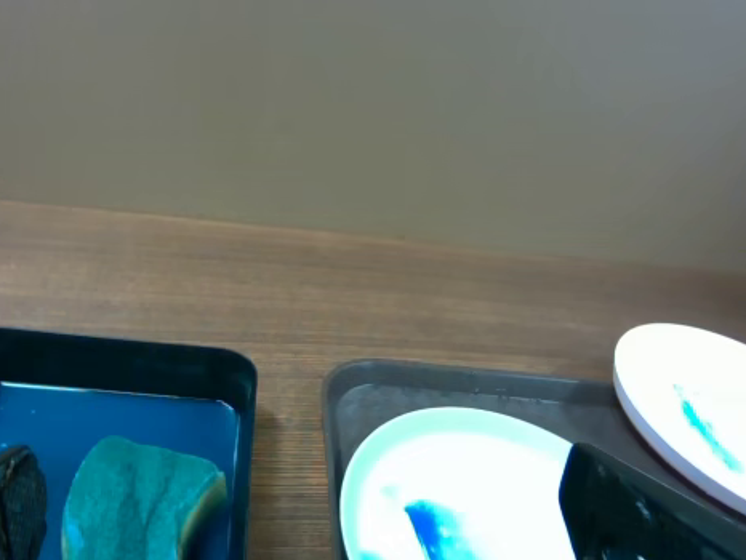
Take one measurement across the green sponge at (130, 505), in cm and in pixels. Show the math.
True span ≈ 7.6 cm
Edge pixels: (66, 505), (224, 505)
Span in pixels = 224 - 66 = 158 px
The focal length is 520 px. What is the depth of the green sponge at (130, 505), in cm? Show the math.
Distance from the camera = focal length × true span / span in pixels = 520 × 7.6 / 158 = 25.0 cm
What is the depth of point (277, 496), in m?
0.296
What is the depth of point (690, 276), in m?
0.677
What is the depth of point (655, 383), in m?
0.406
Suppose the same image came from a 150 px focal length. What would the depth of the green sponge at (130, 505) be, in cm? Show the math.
Distance from the camera = focal length × true span / span in pixels = 150 × 7.6 / 158 = 7.2 cm
